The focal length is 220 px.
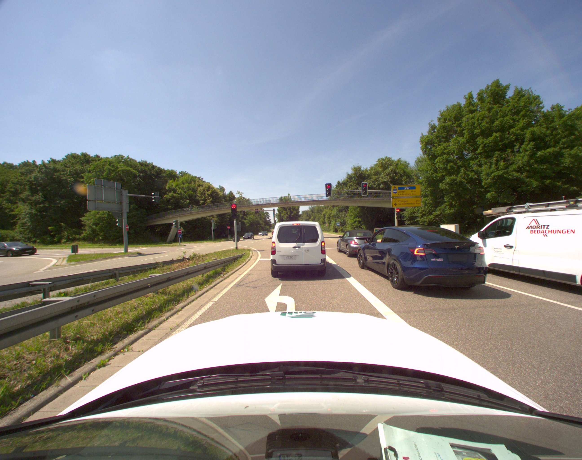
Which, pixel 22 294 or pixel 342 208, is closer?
pixel 22 294

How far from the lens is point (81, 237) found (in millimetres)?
44207

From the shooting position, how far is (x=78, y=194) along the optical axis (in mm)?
46460

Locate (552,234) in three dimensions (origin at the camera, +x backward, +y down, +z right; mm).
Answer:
(-5201, 135, 6159)

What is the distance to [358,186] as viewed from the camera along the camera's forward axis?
38270mm

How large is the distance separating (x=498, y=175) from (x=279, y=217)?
36906mm

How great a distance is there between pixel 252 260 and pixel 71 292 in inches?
258

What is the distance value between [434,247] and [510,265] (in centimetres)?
339

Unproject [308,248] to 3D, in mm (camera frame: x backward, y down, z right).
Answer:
(-6687, 598, 401)

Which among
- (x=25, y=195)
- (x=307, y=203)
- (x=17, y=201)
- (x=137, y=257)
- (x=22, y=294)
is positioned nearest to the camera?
(x=22, y=294)

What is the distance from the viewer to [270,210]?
139 feet

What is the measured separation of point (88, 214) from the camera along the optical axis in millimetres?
41099

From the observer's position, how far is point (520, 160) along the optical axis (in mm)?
15885

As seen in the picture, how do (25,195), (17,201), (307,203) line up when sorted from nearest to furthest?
1. (307,203)
2. (25,195)
3. (17,201)

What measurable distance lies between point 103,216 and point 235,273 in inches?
1912

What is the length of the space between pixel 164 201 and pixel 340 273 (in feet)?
180

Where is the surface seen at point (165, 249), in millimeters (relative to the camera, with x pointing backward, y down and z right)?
(-24931, 2342, -14830)

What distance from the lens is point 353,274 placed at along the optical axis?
718cm

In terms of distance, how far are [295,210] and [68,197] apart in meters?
49.1

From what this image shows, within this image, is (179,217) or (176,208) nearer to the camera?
(179,217)

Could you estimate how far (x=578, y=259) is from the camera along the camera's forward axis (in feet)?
15.5

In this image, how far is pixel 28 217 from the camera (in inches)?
1705

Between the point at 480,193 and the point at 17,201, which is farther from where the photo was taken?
the point at 17,201
